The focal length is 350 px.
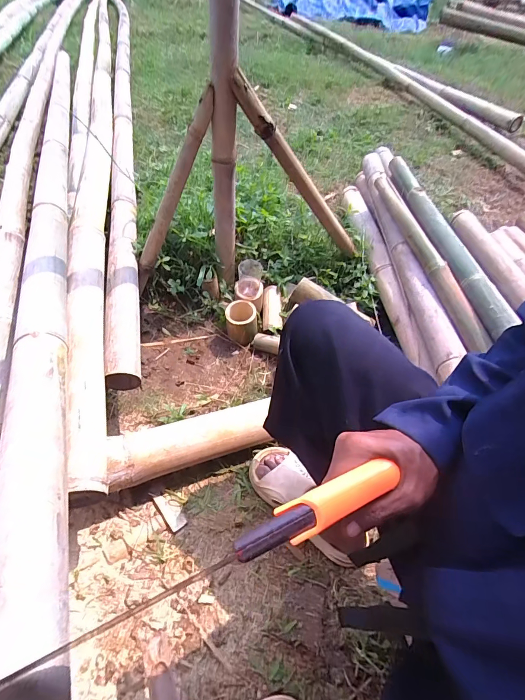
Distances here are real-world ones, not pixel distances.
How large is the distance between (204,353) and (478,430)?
0.721 metres

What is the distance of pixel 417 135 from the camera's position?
5.264 ft

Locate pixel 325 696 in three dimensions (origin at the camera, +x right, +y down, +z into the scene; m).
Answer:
(0.095, 0.520, 0.518)

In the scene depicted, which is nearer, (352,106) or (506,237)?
(506,237)

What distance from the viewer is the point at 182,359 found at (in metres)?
0.902

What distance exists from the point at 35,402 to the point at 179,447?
253 mm

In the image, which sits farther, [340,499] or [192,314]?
[192,314]

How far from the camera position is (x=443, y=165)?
58.29 inches

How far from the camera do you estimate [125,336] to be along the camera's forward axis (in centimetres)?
70.0

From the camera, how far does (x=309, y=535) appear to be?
26.7 centimetres

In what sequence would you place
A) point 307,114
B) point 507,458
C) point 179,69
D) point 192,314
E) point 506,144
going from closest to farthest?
1. point 507,458
2. point 192,314
3. point 506,144
4. point 307,114
5. point 179,69

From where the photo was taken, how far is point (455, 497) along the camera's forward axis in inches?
11.95

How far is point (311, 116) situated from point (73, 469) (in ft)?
5.979

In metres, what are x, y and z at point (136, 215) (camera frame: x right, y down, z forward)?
(-0.365, -0.390, 1.003)

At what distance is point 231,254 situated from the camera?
1002mm

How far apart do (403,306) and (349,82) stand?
1.727 meters

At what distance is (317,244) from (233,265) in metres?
0.265

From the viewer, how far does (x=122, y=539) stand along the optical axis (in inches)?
24.03

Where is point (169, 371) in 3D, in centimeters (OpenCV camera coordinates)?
(-23.7, 5.4, 87.9)

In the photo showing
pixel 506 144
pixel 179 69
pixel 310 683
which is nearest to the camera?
pixel 310 683

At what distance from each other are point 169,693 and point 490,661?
432 millimetres

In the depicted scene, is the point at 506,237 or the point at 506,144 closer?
the point at 506,237

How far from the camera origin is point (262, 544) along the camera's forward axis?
26.5 cm
